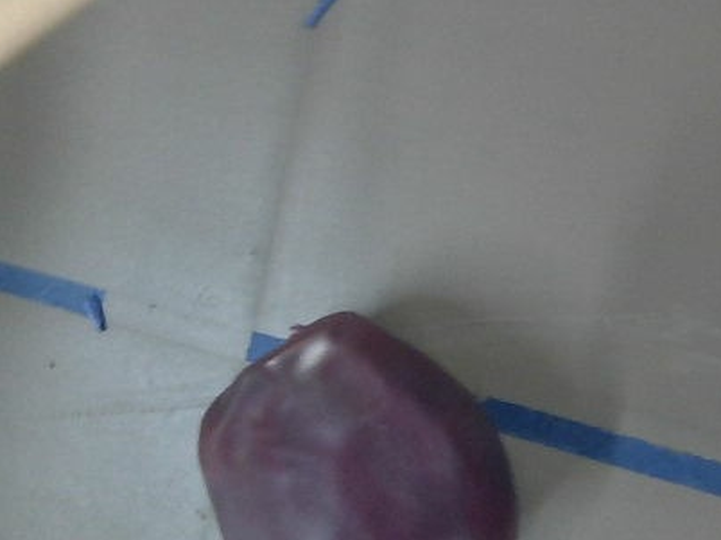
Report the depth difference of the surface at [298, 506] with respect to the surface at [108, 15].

-5.7 centimeters.

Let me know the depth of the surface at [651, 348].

23.3 centimeters.

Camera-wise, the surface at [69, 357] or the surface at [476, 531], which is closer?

The surface at [476, 531].

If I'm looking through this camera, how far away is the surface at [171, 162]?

26.8 centimeters.

